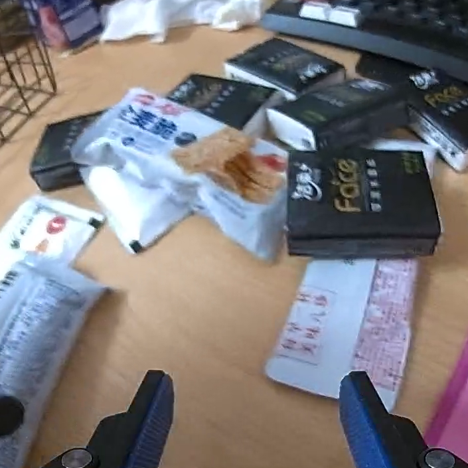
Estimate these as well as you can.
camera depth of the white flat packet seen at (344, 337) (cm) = 15.4
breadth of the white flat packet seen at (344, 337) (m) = 0.051
